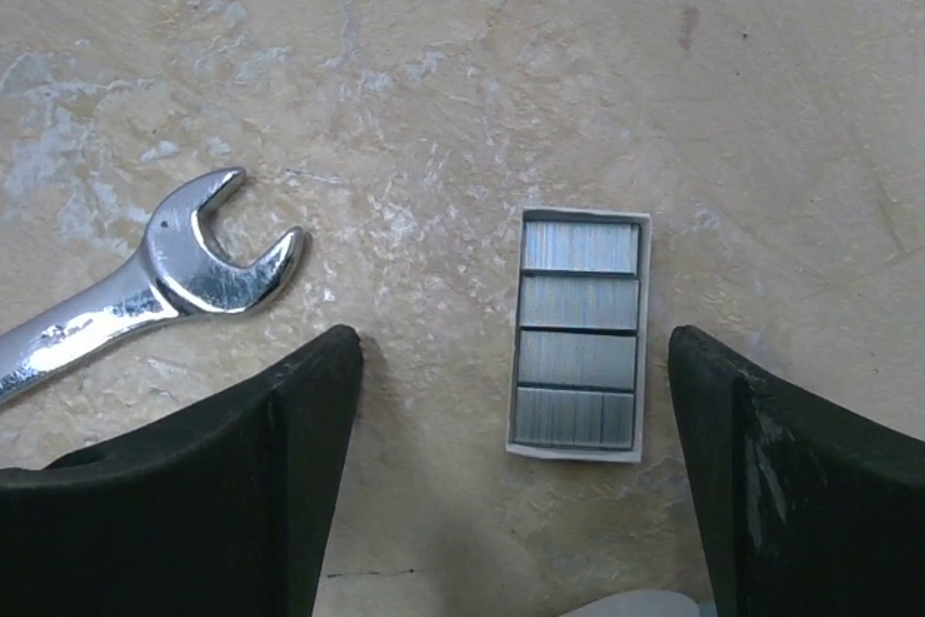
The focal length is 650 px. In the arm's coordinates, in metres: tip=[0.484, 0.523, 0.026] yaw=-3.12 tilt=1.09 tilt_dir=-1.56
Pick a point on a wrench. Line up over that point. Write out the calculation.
Wrench: pixel (175, 282)
Going straight down, the gripper lands at: (514, 338)
Gap right in the picture ≈ -0.080 m
Gap up in the picture ≈ 0.013 m
Picture right, in the arm's axes = (cos(yaw), sin(yaw)) = (cos(-3.12), sin(-3.12)) = (-1.000, -0.022)
Picture up, in the arm's axes = (-sin(yaw), cos(yaw)) = (0.022, -1.000)
Move = gap right * picture right + gap up * picture up = -0.080 * (-1.000, -0.022) + 0.013 * (0.022, -1.000) = (0.080, -0.011) m
Goal = tip + move = (0.484, 0.523) + (0.080, -0.011) = (0.564, 0.512) m
Distance to move = sqrt(0.080^2 + (-0.011)^2) = 0.081 m
Lined up already (within 0.02 m)? 0.081 >= 0.02, so no
